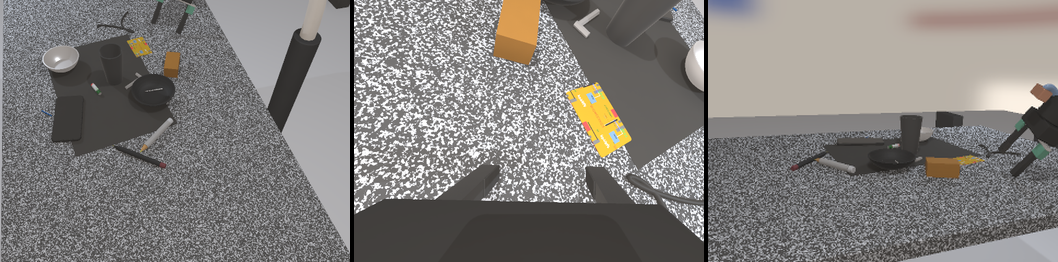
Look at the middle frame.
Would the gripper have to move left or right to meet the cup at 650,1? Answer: right
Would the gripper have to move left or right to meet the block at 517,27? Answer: left
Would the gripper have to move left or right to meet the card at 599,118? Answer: right
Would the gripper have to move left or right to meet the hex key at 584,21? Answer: right
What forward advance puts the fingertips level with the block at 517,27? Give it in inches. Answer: 1.6 in
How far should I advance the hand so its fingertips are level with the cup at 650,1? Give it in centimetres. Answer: 7.7 cm
